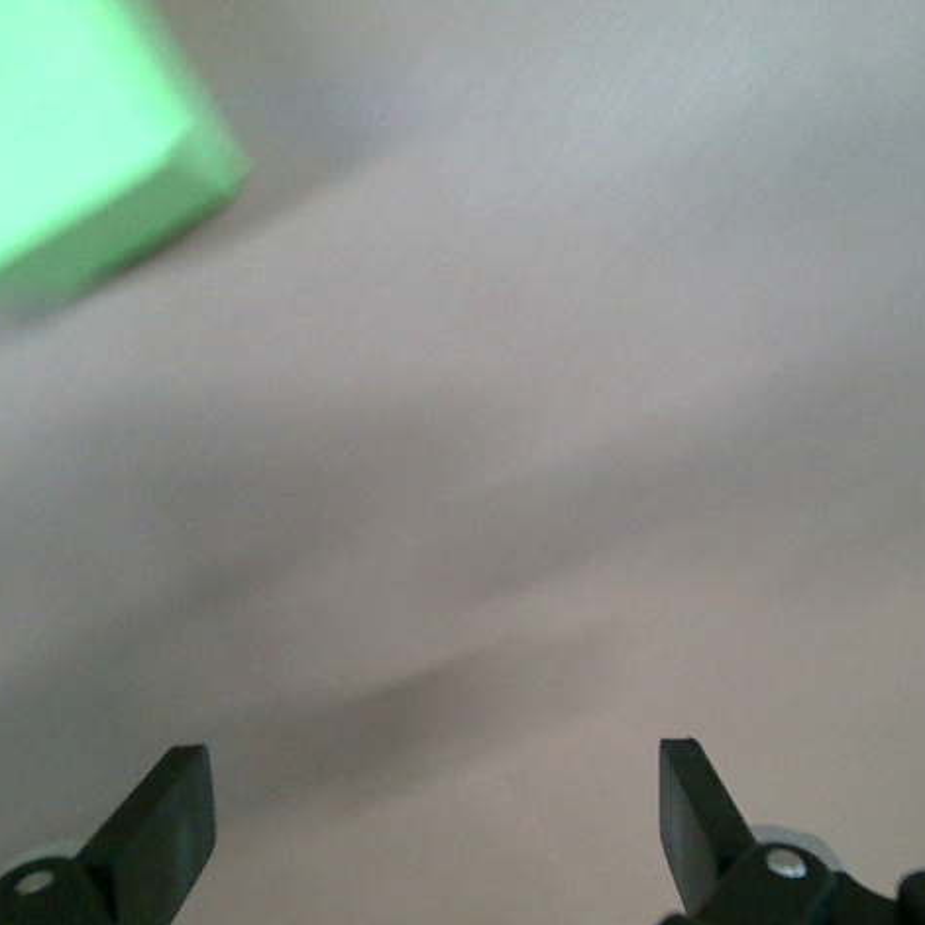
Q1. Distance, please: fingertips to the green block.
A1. Close to 14.8 cm.

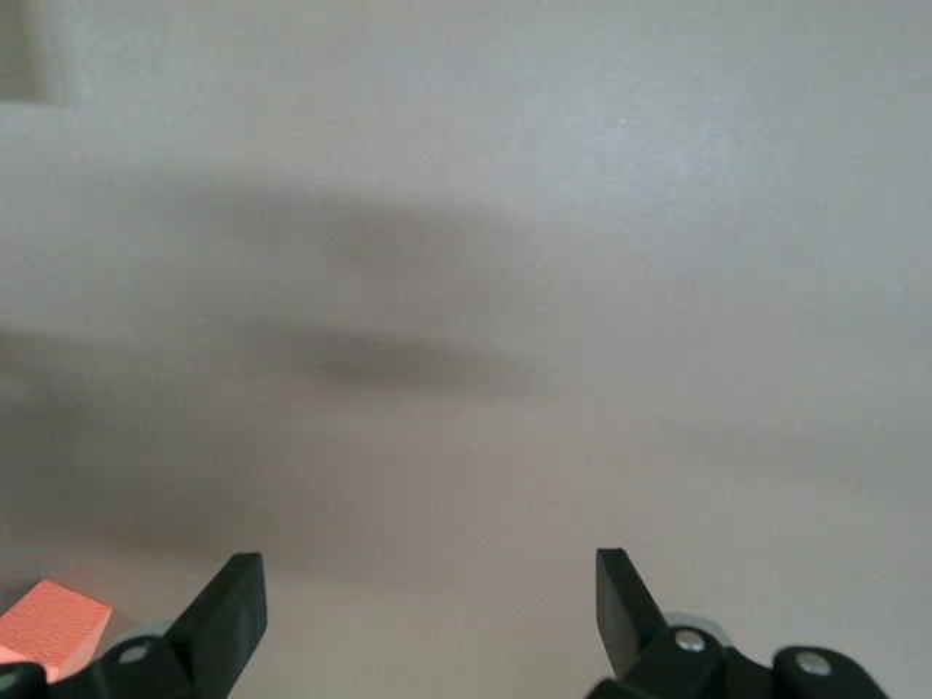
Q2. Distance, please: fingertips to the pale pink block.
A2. Close to 42.9 cm.

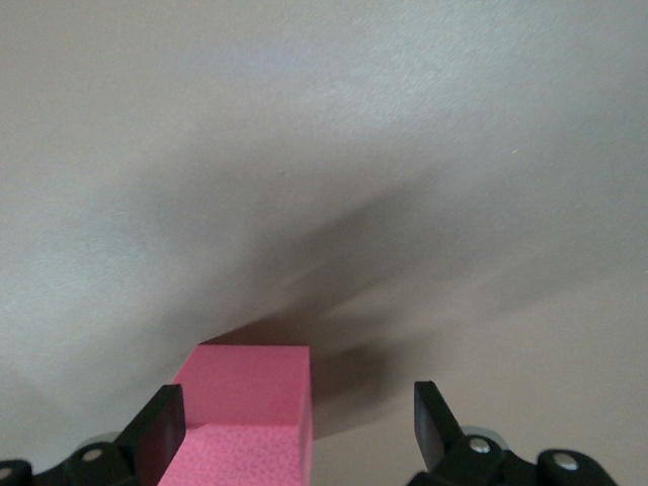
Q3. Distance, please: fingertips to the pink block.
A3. Close to 2.3 cm.

